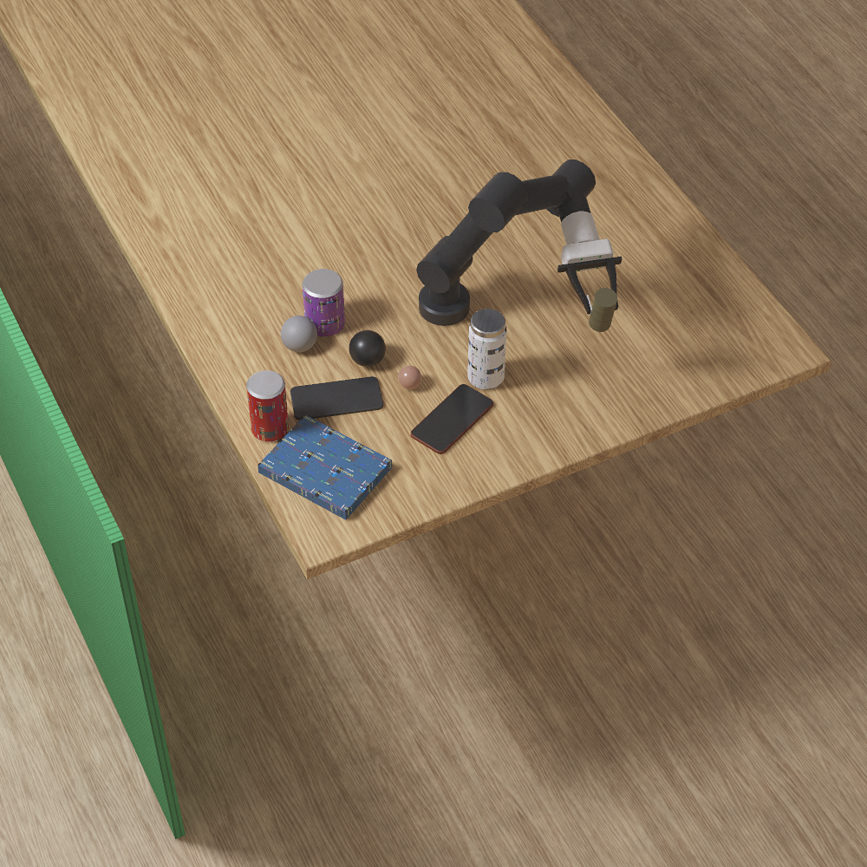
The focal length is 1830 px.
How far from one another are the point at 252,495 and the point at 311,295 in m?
0.793

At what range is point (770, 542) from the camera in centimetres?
388.1

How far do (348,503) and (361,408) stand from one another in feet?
0.739

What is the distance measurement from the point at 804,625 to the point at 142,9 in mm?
1939

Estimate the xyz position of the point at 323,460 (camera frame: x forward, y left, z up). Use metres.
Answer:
(3.144, 0.189, -0.047)

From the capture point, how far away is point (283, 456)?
3150mm

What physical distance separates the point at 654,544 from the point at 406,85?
3.610ft

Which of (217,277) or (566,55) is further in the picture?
(566,55)

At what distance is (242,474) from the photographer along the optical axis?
3.994 m

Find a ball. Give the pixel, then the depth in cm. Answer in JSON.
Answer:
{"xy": [367, 348], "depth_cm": 326.7}

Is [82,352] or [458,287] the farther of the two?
[82,352]

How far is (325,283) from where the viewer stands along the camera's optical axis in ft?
10.825

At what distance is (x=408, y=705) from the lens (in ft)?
11.866

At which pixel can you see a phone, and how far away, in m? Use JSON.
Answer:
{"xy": [452, 419], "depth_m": 3.225}

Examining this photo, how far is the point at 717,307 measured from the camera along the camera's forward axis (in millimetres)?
3418

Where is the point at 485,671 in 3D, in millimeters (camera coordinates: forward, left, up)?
(3668, -105, -478)

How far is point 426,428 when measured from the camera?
3.211m

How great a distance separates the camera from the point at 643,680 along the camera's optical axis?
3657mm

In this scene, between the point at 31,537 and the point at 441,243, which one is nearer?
the point at 441,243
